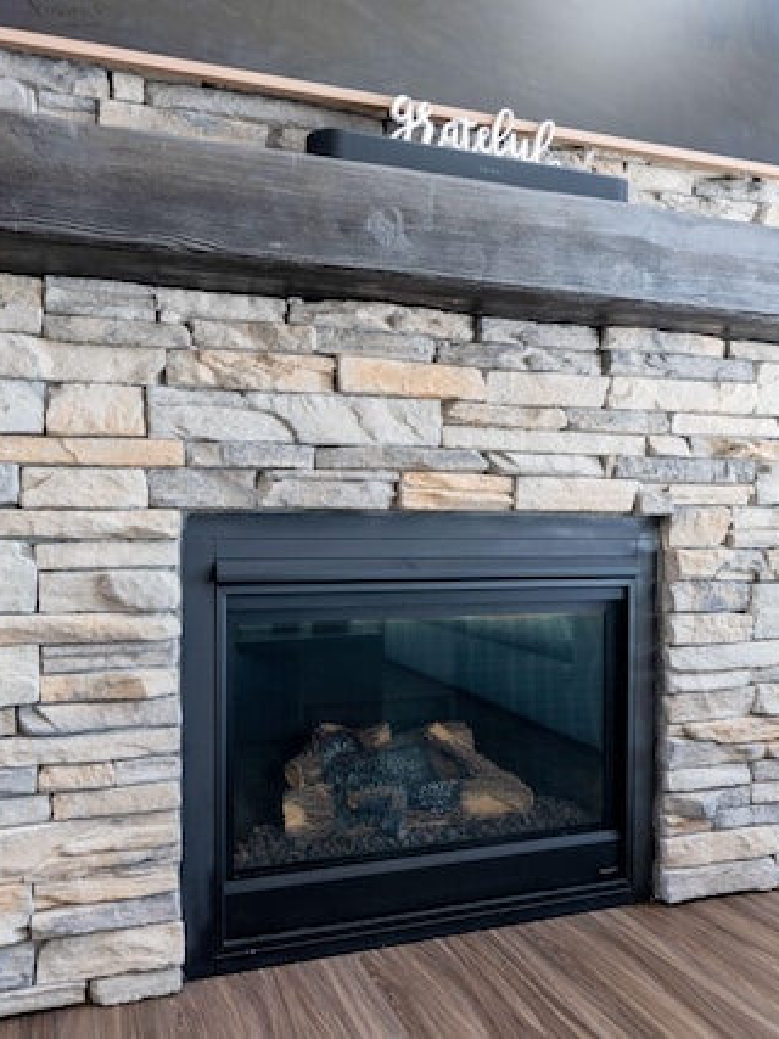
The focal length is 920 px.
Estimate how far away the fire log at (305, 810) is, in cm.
186.4
